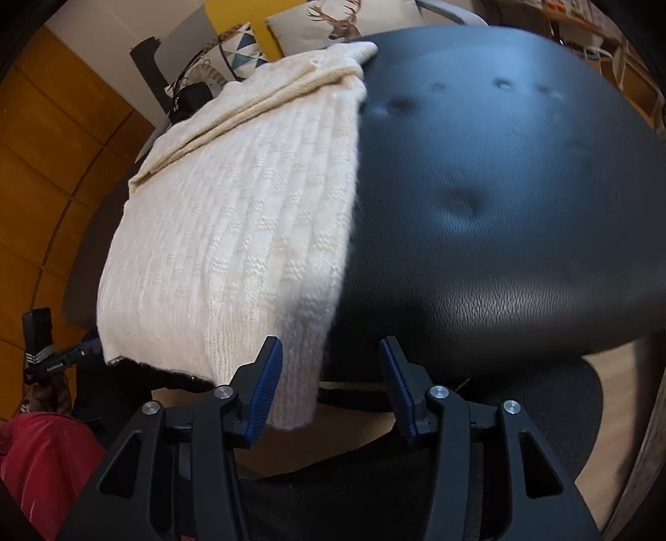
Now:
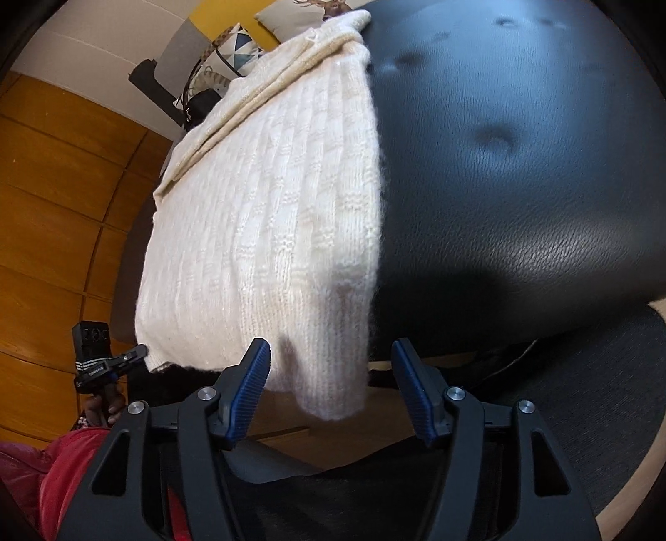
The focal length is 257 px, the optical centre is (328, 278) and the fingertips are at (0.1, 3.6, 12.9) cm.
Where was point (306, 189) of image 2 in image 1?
[283, 219]
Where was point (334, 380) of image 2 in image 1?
[288, 395]
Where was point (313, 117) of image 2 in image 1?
[300, 146]
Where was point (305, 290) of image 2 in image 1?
[271, 313]
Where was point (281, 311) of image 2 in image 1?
[246, 328]
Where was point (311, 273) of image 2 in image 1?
[278, 299]
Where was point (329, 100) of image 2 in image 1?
[319, 132]
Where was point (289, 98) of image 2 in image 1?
[280, 119]
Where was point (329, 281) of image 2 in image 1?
[294, 309]
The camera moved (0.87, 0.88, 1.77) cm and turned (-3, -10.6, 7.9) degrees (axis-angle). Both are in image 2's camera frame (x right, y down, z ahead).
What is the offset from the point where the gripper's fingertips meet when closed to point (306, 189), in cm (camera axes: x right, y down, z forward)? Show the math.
In image 1: (283, 219)
Lens distortion: too large to triangulate
Estimated depth ≈ 15.6 cm
Right of the camera ≈ -1.4 cm
Down from the camera ≈ -5.6 cm
From the fingertips = (right, down, depth) - fingertips = (-1.4, -5.6, 15.6) - (0.1, 3.6, 12.9) = (-1.5, -9.2, 2.7) cm
Between the fingers? no
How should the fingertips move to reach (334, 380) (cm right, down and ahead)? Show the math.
In image 1: (288, 395)
Lens distortion: too large to triangulate
Estimated depth ≈ 12.8 cm
Right of the camera ≈ 0.3 cm
Down from the camera ≈ 5.4 cm
From the fingertips = (right, down, depth) - fingertips = (0.3, 5.4, 12.8) - (0.1, 3.6, 12.9) = (0.2, 1.8, -0.1) cm
Between the fingers? maybe
